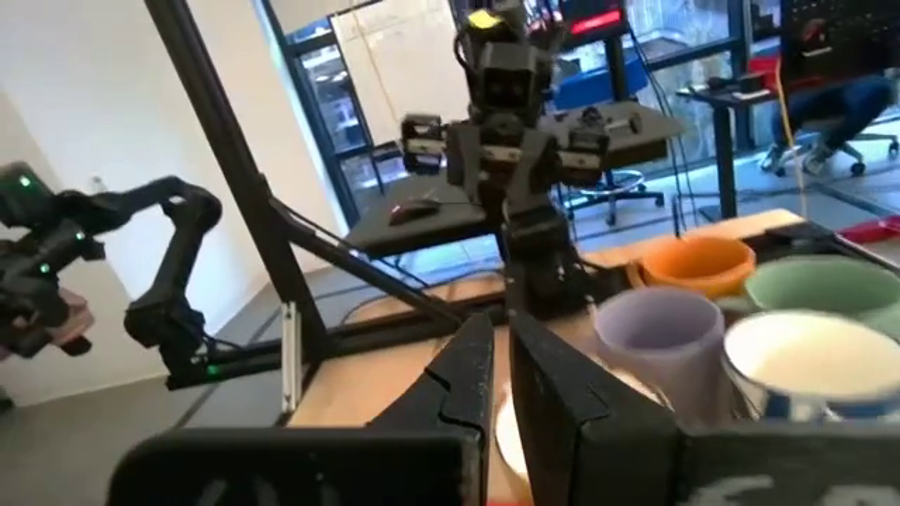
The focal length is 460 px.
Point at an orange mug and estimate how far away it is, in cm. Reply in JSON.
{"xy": [701, 264], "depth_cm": 42.9}
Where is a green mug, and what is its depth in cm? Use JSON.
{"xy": [830, 283], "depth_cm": 33.6}
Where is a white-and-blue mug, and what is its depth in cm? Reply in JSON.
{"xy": [810, 363], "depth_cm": 24.8}
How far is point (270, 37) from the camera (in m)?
3.107
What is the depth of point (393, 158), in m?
3.185
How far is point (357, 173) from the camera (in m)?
3.484
